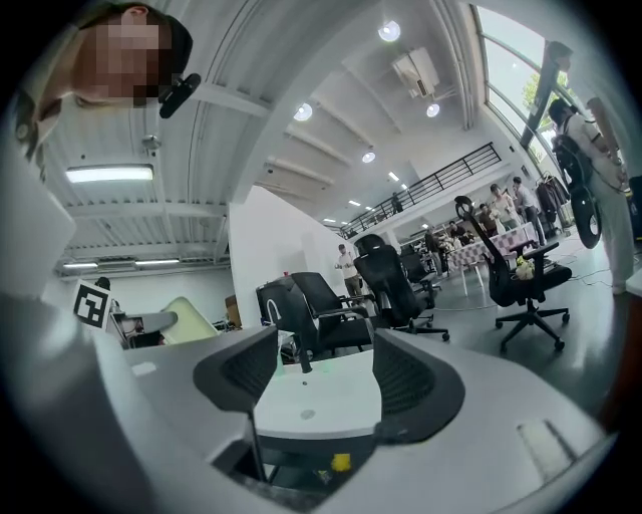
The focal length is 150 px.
Query: Find the depth of pixel 390,294.
Result: I'd say 1.19 m.
Query: As seen in the photo, which lies farther from the camera: pixel 329,290 or pixel 281,294?
Result: pixel 281,294
Query: At what distance from the camera does pixel 323,264 appear?
Result: That's 3.09 m.
Query: So how far away from us is pixel 197,286 in this picture?
Result: The depth is 3.68 m.
